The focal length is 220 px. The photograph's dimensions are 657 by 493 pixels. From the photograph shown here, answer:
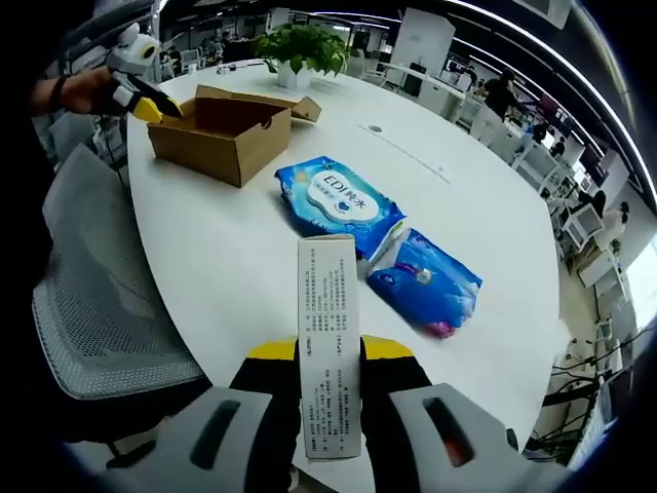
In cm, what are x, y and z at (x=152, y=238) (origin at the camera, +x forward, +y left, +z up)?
(24.5, 26.6, 0.6)

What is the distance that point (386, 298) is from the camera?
10.07 inches

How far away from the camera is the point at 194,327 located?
19.5cm

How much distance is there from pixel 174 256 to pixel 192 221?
0.206ft

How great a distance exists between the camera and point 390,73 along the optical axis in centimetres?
318.5

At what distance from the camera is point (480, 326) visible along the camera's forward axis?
24.7cm

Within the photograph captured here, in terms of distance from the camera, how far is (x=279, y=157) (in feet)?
1.276

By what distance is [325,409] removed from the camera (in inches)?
2.98

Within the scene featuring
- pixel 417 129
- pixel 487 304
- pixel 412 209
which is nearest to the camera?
pixel 487 304

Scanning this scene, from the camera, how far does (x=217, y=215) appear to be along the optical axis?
28.8 centimetres

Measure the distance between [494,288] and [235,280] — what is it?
0.403 meters

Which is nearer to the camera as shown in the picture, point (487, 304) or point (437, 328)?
point (437, 328)

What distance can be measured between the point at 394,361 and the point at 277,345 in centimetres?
5.4

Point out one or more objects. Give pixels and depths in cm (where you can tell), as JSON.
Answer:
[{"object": "slim white carton", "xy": [329, 339], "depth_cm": 8.9}, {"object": "blue wipe pack", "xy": [338, 201], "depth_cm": 28.8}, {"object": "white desk", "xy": [236, 267], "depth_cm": 24.8}, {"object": "mesh chair", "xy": [98, 308]}]

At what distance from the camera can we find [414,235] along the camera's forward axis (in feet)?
0.812

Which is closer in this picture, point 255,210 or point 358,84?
point 255,210

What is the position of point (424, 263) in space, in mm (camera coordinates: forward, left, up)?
(221, -104, -23)

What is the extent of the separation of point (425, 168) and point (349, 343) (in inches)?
19.00
